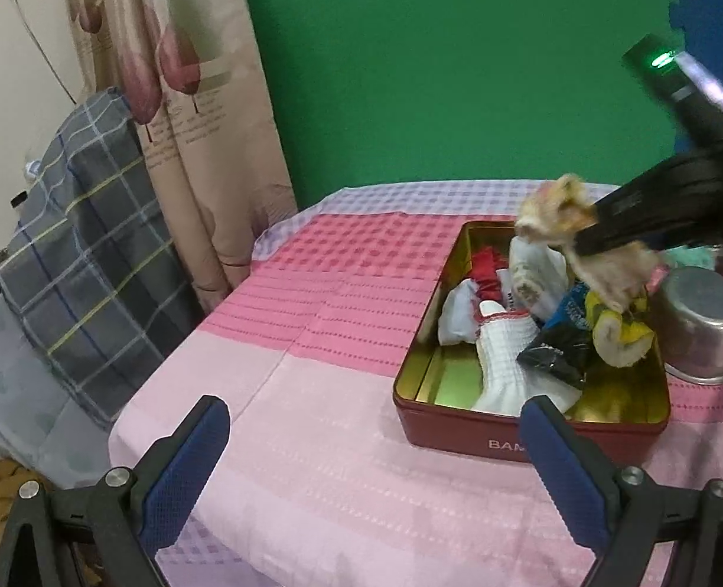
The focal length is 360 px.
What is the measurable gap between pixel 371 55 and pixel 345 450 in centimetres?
60.6

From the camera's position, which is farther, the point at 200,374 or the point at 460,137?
the point at 460,137

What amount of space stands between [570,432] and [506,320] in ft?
0.524

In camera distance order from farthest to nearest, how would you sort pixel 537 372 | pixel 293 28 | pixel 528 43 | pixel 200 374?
1. pixel 293 28
2. pixel 528 43
3. pixel 200 374
4. pixel 537 372

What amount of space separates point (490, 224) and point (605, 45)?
0.368 metres

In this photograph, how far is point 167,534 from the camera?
2.48 inches

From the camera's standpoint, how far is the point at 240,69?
0.543 meters

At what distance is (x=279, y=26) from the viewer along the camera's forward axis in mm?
558

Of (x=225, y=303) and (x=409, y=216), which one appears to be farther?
(x=409, y=216)

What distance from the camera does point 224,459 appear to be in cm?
26.1

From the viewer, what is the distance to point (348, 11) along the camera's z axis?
1.618ft

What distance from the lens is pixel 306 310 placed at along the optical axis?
1.323 feet

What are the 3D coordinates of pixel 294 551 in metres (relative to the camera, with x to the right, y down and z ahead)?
(-0.045, 0.165, 0.188)

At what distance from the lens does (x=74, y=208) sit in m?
0.592

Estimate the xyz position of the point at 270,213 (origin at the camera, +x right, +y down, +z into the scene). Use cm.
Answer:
(-18.9, -16.4, 72.0)

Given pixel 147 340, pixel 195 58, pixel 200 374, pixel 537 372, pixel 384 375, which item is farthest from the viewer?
pixel 147 340

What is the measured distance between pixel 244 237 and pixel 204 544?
1.741ft

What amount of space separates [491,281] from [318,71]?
54.3 cm

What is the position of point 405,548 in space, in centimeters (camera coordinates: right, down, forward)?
(2.5, 15.1, 17.6)

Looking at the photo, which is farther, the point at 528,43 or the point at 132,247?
the point at 132,247

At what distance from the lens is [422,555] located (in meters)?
0.169

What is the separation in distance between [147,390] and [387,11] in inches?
25.92

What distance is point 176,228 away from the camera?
1.939 feet
